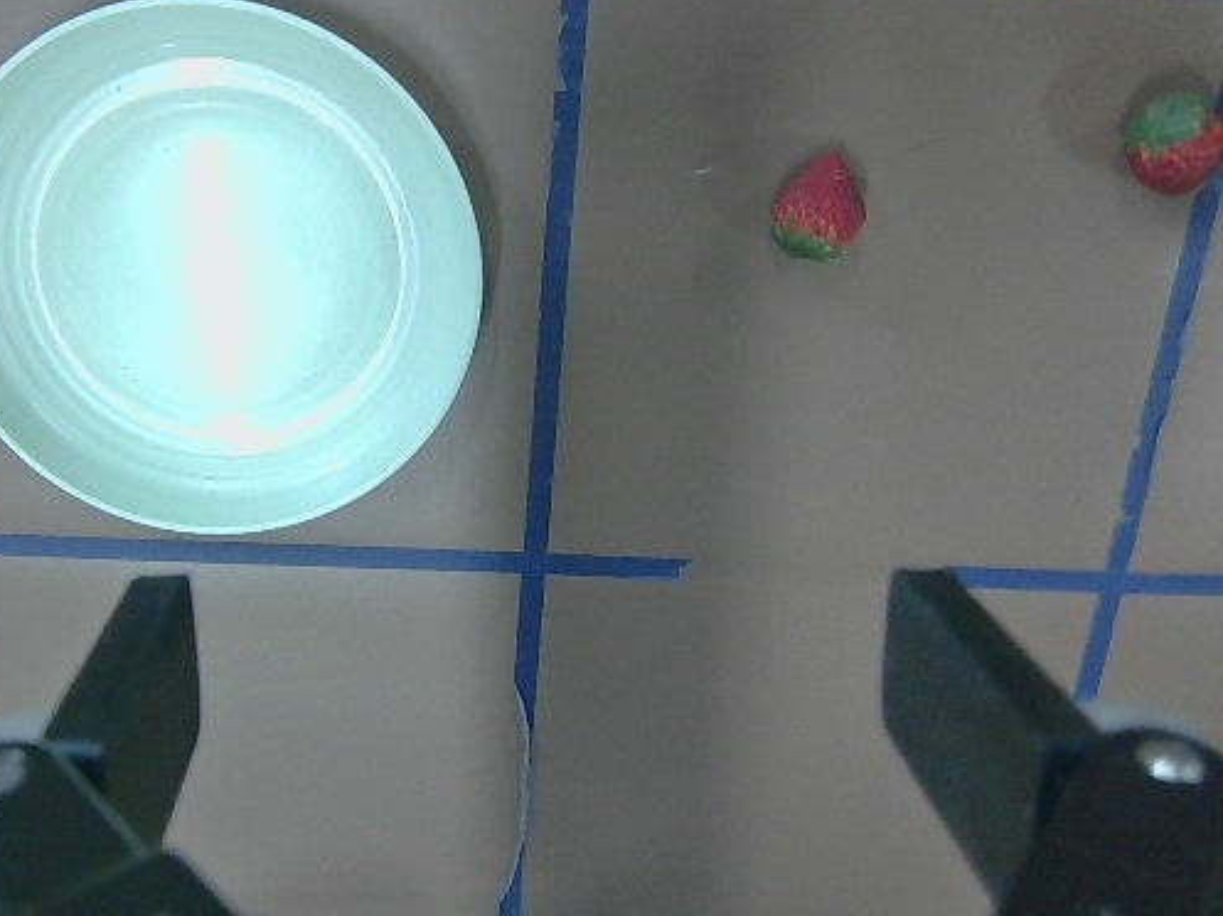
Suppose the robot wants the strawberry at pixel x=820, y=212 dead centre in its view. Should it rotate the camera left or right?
Right.
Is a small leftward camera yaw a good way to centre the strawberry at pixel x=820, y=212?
No.
